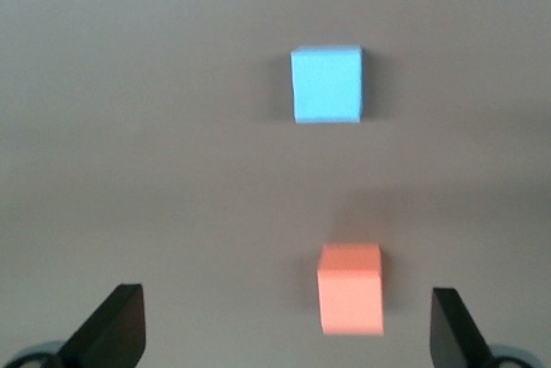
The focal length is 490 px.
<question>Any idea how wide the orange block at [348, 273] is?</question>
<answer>6.2 centimetres.</answer>
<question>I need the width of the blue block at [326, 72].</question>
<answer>6.1 centimetres.</answer>
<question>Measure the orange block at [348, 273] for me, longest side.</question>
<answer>8.9 centimetres.</answer>
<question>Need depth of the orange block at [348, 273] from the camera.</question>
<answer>48.0 centimetres.</answer>
